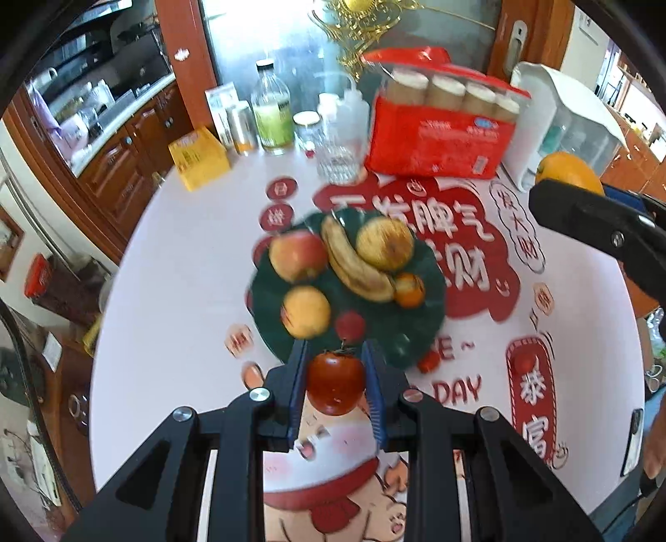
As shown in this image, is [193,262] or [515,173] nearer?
[193,262]

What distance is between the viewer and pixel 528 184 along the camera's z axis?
414 mm

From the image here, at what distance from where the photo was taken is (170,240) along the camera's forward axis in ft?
1.240

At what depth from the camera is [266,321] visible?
289 millimetres

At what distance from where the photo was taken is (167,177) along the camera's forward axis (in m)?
0.464

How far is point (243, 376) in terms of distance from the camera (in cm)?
28.0

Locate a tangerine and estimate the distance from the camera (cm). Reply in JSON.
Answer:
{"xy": [410, 288], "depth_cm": 27.4}

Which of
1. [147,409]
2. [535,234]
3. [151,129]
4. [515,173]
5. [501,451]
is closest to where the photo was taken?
[501,451]

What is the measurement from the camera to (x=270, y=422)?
7.1 centimetres

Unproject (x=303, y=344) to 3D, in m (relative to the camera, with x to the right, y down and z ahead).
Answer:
(-0.013, 0.028, 0.113)

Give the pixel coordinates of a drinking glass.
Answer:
[337,161]

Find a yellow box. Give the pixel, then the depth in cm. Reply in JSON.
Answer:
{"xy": [200, 159], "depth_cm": 40.8}

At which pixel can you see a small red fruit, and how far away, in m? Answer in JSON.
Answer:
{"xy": [525, 363], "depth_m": 0.247}

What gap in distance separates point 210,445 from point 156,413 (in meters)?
0.295

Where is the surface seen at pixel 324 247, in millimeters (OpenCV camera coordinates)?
(-8, -43, 308)

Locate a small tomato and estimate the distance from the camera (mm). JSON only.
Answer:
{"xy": [429, 361], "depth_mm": 264}

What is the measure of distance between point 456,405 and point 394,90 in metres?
0.429

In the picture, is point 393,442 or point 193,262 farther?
point 193,262

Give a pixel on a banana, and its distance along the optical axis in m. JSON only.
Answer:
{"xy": [354, 267], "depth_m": 0.295}

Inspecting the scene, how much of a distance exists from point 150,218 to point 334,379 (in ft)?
1.648

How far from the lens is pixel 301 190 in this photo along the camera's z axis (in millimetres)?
417

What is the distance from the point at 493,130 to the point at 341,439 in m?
0.520

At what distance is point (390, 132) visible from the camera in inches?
13.59
